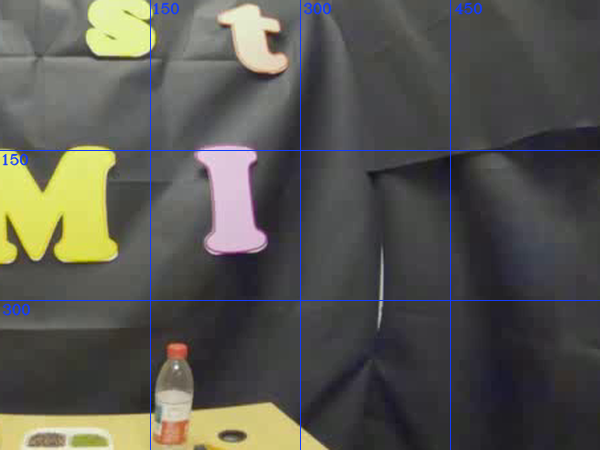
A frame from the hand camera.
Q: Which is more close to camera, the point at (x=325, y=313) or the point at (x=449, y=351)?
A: The point at (x=449, y=351).
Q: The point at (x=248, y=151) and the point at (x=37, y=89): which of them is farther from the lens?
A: The point at (x=248, y=151).
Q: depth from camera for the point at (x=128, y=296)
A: Around 0.93 m.
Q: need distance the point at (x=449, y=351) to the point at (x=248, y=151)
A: Around 0.77 m.
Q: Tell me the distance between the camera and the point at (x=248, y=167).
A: Around 1.12 m.
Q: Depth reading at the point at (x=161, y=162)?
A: Around 1.02 m.
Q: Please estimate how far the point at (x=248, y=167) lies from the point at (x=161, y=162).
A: Around 0.23 m.
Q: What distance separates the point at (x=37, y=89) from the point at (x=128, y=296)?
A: Around 0.65 m.
